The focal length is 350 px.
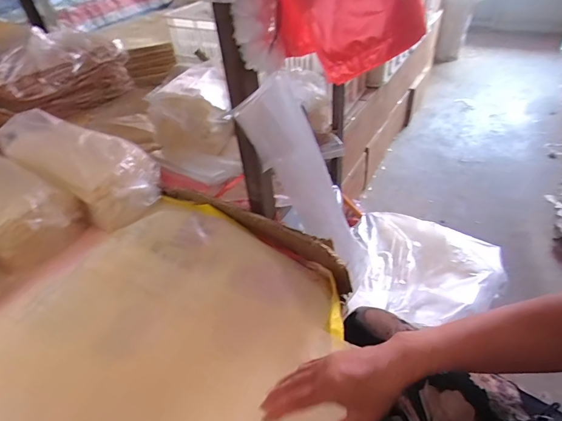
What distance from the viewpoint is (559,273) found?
1.136 meters

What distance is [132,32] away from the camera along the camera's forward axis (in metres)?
1.472

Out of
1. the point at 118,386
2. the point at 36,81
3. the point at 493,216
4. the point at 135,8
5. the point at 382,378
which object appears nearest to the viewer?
the point at 382,378

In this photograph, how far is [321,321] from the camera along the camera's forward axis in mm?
510

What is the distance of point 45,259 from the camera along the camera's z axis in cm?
58.3

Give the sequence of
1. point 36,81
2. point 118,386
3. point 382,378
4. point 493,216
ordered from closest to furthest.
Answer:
point 382,378
point 118,386
point 36,81
point 493,216

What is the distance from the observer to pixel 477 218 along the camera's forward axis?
1.385 metres

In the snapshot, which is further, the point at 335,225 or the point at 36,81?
the point at 36,81

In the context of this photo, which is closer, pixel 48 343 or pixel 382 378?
pixel 382 378

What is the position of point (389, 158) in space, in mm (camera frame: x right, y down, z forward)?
(522, -253, 1685)

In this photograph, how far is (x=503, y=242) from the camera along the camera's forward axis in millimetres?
1431

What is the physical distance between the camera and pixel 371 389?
0.349 m

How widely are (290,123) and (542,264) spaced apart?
1.144m

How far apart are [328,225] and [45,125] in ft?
1.852

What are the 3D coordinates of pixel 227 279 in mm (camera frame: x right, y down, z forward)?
(-84, 108, 546)

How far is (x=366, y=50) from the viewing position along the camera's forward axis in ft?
1.119

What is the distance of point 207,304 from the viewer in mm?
525

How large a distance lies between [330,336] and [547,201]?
4.439 ft

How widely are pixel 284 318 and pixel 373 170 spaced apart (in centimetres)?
131.2

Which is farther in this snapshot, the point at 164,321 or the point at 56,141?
the point at 56,141

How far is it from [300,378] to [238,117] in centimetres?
32.9

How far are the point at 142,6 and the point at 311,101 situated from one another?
1.996 m

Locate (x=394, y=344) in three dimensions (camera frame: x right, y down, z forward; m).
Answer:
(0.119, 0.140, 0.367)
